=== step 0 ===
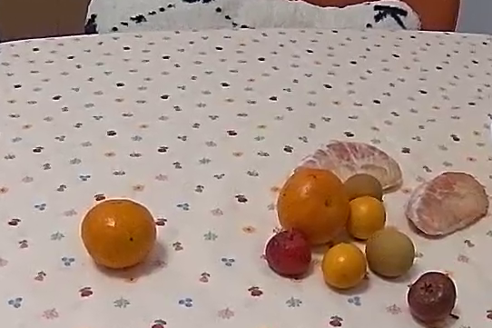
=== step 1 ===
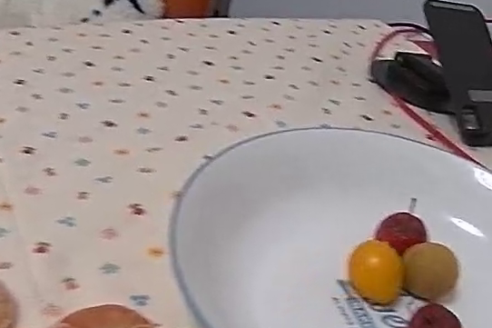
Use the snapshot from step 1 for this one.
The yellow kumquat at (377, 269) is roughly 25 mm across.
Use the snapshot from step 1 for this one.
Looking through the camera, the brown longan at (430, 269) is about 294 mm away.
